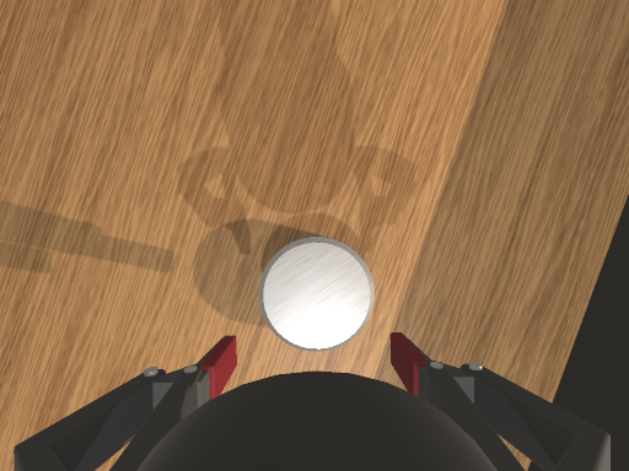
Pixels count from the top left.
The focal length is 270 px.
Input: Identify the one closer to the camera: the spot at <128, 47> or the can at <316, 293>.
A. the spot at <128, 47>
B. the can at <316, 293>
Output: B
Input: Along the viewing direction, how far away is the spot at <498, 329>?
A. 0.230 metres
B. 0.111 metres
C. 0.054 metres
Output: A
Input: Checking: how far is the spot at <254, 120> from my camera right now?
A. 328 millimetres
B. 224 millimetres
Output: B
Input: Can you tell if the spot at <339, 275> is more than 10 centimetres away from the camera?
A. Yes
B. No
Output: A
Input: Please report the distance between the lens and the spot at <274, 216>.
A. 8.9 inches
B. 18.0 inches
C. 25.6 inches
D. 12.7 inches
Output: A
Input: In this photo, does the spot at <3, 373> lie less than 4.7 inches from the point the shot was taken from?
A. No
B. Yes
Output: A
